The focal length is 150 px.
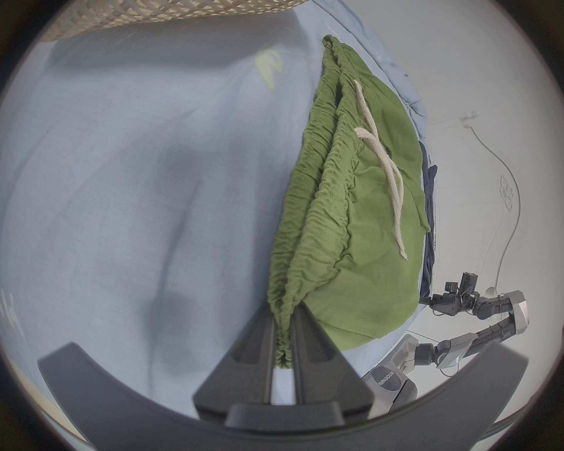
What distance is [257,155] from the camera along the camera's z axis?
0.081 meters

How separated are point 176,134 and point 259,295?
0.093m

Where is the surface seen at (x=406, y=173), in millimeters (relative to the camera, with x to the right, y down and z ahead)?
(195, -82, 191)

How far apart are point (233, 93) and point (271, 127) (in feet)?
0.106

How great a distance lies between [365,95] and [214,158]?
166 millimetres

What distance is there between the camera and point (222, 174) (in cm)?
7.0

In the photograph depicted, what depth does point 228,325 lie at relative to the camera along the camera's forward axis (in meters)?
0.068

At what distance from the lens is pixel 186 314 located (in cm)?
5.7

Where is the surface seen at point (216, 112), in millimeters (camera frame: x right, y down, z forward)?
(-36, -61, 66)

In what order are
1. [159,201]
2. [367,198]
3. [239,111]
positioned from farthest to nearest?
[367,198] → [239,111] → [159,201]

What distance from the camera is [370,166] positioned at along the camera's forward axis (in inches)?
4.66

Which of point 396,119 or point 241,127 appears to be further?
point 396,119

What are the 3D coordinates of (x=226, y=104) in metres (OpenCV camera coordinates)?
(-0.032, -0.069, 0.069)

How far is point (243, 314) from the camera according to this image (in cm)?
7.3

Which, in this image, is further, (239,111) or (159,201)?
(239,111)

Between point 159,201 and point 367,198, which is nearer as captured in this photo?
point 159,201

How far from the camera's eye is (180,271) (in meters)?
0.058

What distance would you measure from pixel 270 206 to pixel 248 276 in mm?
40

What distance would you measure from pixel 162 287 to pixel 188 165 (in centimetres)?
5.6

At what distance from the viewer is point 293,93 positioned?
96 millimetres

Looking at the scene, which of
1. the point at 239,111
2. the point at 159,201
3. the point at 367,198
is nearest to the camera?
the point at 159,201

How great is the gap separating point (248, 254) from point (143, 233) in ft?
0.165

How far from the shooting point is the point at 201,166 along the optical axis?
0.209 ft
